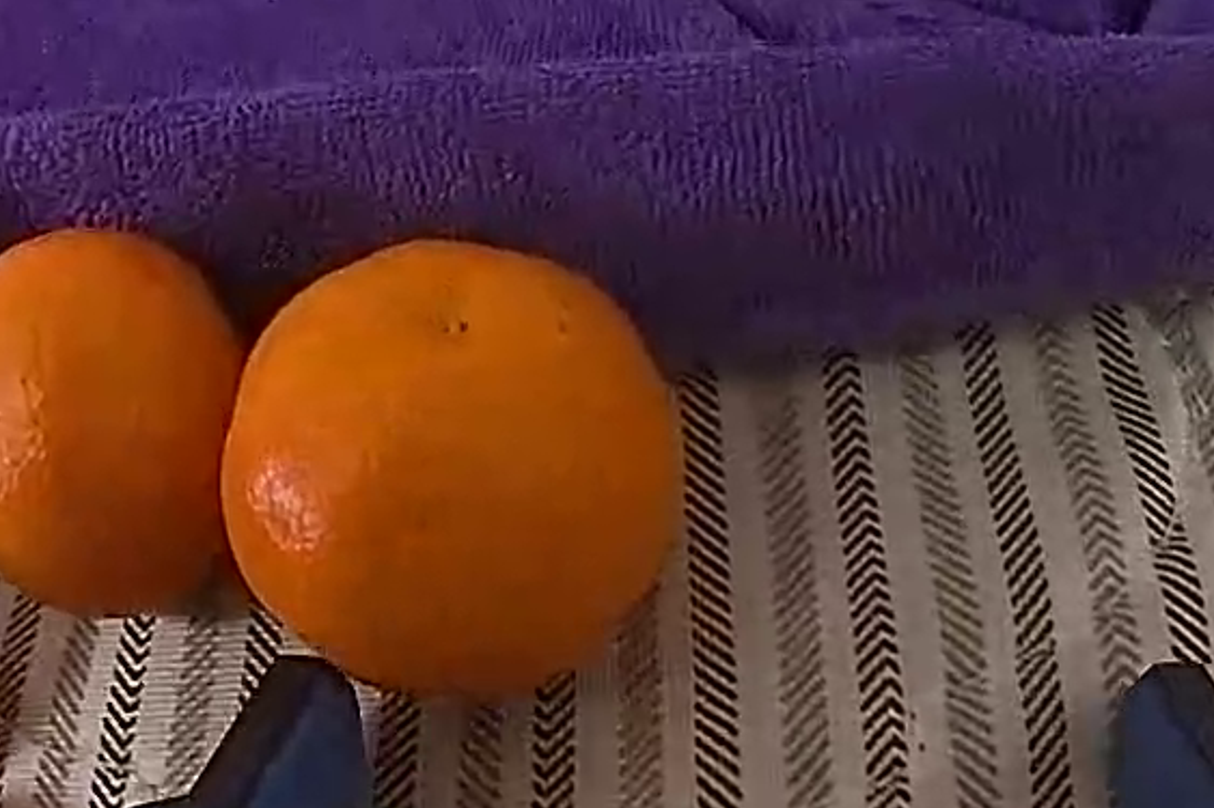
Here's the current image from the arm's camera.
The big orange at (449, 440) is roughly 4.0 cm across.
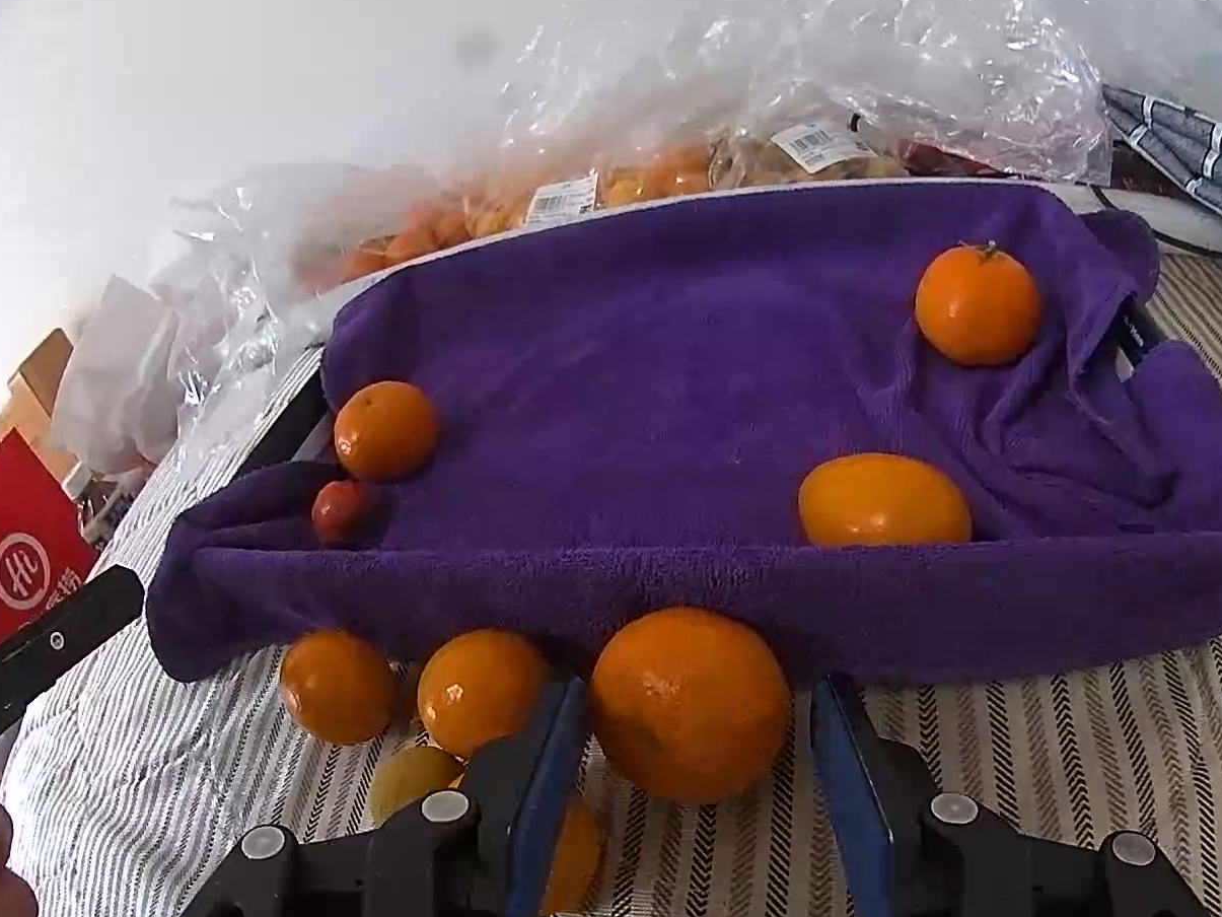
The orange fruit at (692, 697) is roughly 3.7 cm across.
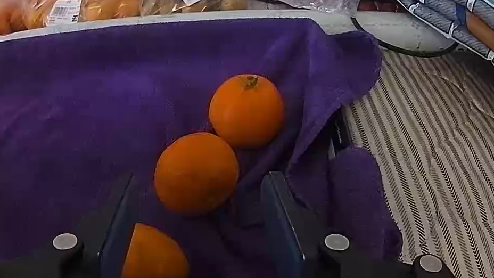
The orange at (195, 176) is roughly 4.0 cm across.
